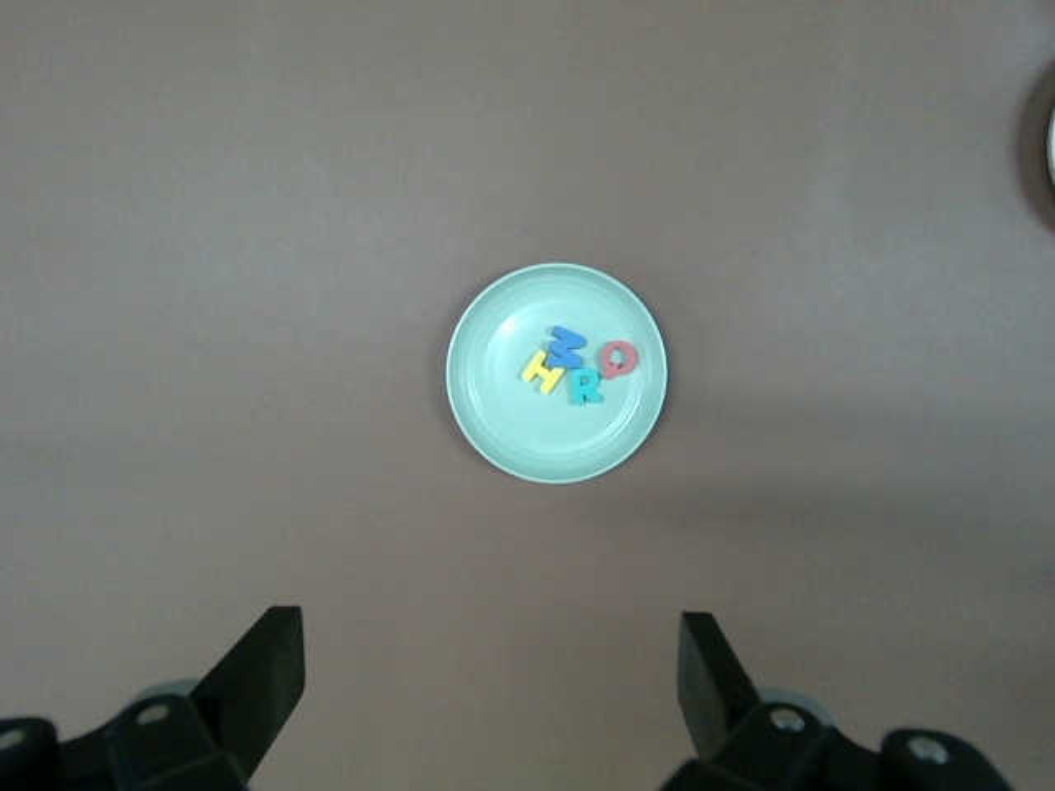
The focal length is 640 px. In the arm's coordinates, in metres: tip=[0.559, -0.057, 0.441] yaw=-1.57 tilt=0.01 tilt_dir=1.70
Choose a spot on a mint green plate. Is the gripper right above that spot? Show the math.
Mint green plate: at (548, 437)
Spot straight below the gripper: (525, 426)
Error right in the image: about 0.021 m
Error up in the image: about -0.011 m
Image right, in the arm's axes = (cos(yaw), sin(yaw)) = (cos(-1.57), sin(-1.57)) = (0.001, -1.000)
Image up, in the arm's axes = (-sin(yaw), cos(yaw)) = (1.000, 0.001)
Move = error right * image right + error up * image up = 0.021 * (0.001, -1.000) + (-0.011) * (1.000, 0.001) = (-0.011, -0.021) m
Target = tip + move = (0.559, -0.057) + (-0.011, -0.021) = (0.548, -0.078) m
Distance to move = sqrt((-0.011)^2 + (-0.021)^2) = 0.024 m
Lined up (within 0.02 m)? 0.024 >= 0.02, so no
